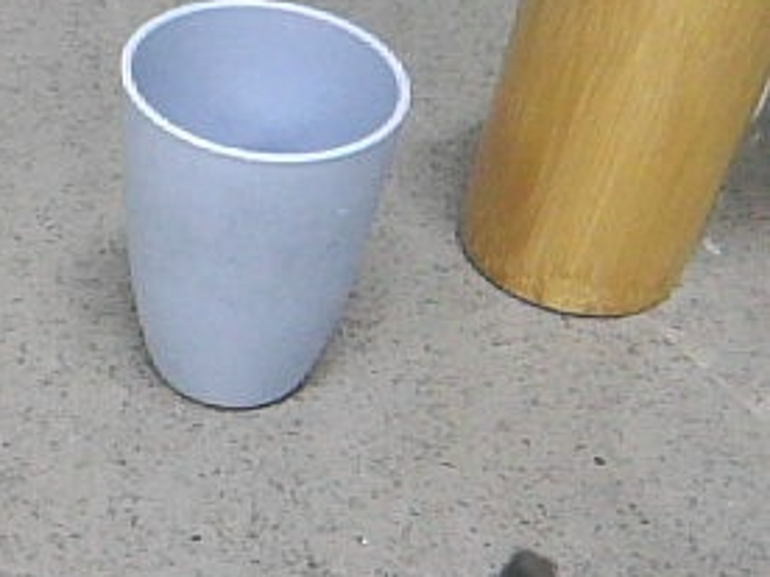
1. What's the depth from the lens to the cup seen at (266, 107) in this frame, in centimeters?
41.4 cm
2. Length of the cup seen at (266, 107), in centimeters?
11.9 cm
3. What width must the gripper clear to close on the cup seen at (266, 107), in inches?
2.7 in
